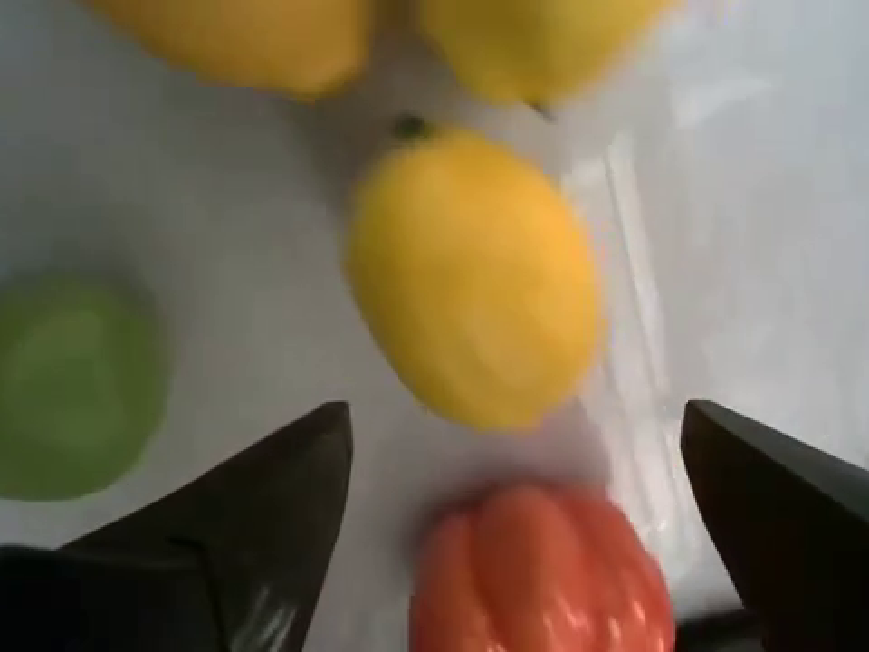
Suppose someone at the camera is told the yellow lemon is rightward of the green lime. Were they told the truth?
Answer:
yes
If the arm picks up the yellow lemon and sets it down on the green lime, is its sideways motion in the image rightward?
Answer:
no
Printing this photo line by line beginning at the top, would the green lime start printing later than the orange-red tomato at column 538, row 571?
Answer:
no
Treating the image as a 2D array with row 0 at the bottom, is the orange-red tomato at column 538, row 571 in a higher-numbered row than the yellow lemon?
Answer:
no
